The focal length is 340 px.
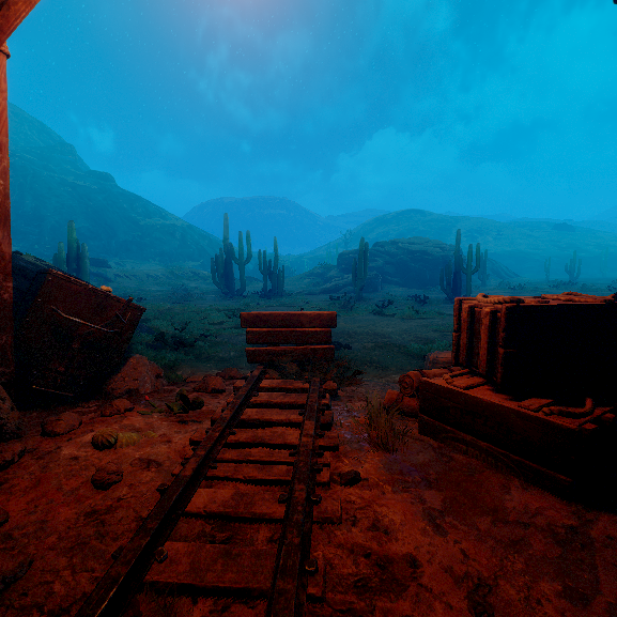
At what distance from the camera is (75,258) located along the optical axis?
696 inches

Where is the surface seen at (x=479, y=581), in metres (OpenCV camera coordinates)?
(0.75, 1.20, 1.49)

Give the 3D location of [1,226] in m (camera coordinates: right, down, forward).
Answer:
(-2.71, -0.72, 2.97)

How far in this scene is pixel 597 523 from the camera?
1.78m

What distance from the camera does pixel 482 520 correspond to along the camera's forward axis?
5.98 feet

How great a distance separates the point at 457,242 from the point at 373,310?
7971 mm

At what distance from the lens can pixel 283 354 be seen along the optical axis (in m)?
4.22

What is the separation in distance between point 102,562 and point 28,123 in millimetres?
96644

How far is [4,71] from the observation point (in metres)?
2.91

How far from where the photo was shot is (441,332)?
9.93 meters

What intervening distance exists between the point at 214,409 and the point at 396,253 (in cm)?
3082

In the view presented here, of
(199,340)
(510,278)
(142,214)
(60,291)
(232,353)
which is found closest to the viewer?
(60,291)

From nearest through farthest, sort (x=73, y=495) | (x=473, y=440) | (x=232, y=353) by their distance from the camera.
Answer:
(x=73, y=495) < (x=473, y=440) < (x=232, y=353)

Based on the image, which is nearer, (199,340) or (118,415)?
(118,415)

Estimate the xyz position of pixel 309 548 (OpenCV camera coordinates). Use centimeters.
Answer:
(0, 115, 160)

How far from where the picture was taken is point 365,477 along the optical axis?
220cm

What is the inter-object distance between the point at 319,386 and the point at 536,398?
1887mm

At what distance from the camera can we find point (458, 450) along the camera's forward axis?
99.0 inches

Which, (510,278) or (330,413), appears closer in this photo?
(330,413)

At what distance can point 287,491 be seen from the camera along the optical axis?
6.93 feet

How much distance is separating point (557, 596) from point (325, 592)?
0.97 m

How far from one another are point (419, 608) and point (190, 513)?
1221mm
